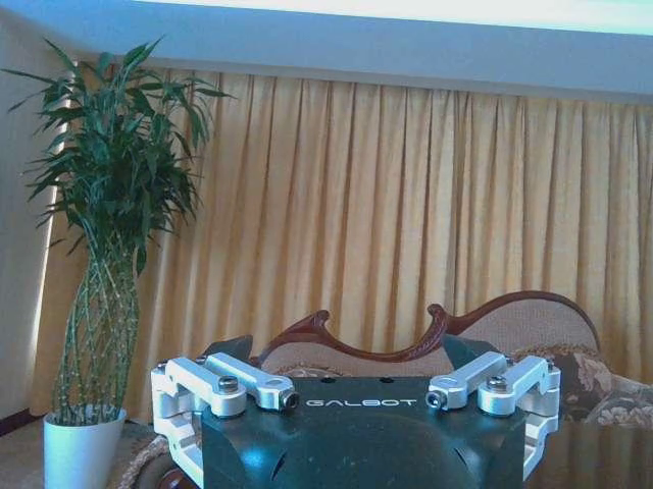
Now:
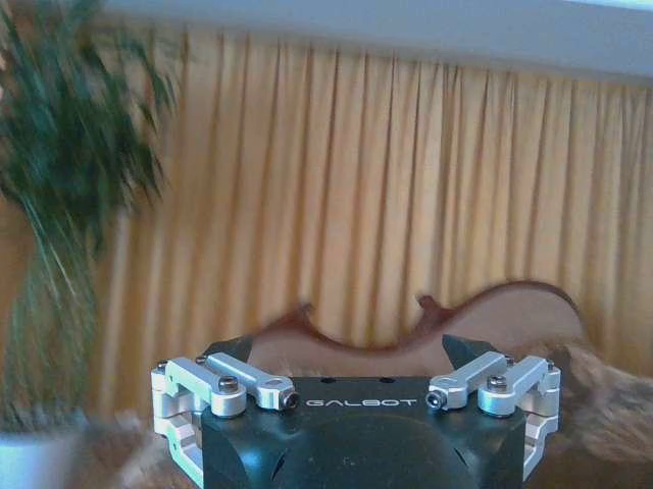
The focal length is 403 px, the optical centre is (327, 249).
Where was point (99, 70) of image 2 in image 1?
[145, 107]
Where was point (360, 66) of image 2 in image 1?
[376, 96]
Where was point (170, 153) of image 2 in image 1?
[206, 179]
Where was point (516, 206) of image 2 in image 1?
[531, 222]
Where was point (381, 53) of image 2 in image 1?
[395, 84]
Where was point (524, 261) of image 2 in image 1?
[541, 277]
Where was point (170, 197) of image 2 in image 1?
[205, 218]
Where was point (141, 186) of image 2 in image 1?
[179, 209]
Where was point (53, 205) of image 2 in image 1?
[106, 222]
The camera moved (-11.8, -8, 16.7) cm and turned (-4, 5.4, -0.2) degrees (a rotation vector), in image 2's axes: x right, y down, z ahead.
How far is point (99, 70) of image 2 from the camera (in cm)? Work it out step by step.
Same point in image 1: (145, 107)
Lens distortion: small
Without the rotation = (145, 107) rotated by (4, -5.4, 0.2) degrees = (92, 66)
Parallax in x = 92 − 99 = -7 px, too small to triangulate
Estimated depth ≈ 169.5 cm
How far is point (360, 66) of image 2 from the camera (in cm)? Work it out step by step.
Same point in image 1: (376, 96)
Lens distortion: small
Without the rotation = (376, 96) rotated by (4, -5.4, 0.2) degrees = (339, 64)
Parallax in x = 339 − 360 = -21 px
Pixels from centre = 339 − 327 = 12 px
Depth = (focal length × move right − pixels from centre × move ahead) ÷ parallax = (403 × (-11.8) − 12 × 16.7) ÷ (-21) = (-4755.4 − 200.4) ÷ (-21) = -4955.8 ÷ (-21) = 236.0 cm
